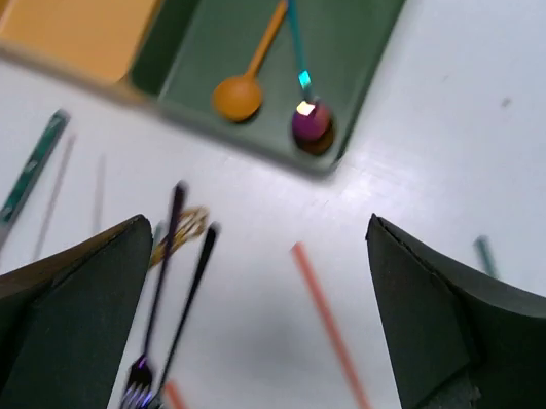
- Ignoring left-right and up-down, how far ahead of the fingers along the tool axis is the green tray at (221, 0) in cm? Leave out the unit.
= 29.3
- The gripper needs to line up with the green tray; what side-to-side move does that take in cm?
= left: 4.7
- distance from camera to the orange spoon in cm? Leave out the unit.
= 35.4
- Give me the side offset to the orange spoon, measured from the fingertips. Report lengths in cm.
= left: 2.8
